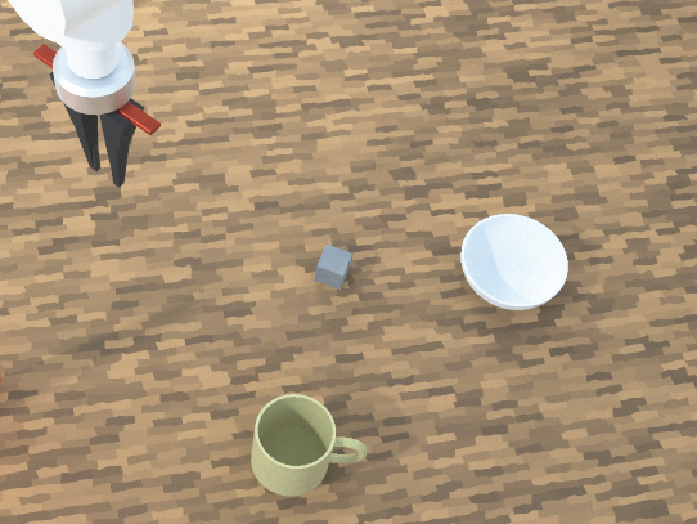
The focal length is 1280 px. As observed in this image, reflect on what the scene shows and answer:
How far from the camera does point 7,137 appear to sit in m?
1.527

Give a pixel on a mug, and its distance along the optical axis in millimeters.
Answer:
(297, 443), 1361 millimeters

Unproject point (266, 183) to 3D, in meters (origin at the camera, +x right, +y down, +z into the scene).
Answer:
(-0.098, -0.094, 1.536)

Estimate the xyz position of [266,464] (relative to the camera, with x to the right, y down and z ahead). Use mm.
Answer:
(-82, 204, 1285)

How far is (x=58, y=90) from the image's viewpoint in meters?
1.059

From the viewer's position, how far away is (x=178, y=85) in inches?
62.88

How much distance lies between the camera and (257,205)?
1518 millimetres

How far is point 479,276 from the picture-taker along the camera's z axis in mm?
1498

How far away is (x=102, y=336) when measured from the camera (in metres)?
1.404

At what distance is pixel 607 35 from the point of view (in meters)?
1.727

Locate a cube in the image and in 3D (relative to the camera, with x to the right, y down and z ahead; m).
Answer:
(333, 267), at (-0.017, 0.006, 1.448)

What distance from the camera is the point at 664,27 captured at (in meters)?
1.746
